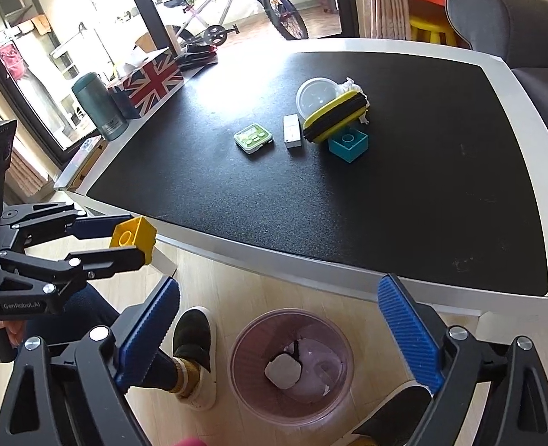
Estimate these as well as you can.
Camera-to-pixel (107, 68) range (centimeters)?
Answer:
226.6 centimetres
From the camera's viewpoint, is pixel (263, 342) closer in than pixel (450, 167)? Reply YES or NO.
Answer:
NO
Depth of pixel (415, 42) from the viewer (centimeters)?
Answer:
42.0 centimetres
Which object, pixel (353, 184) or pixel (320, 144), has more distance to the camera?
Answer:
pixel (320, 144)
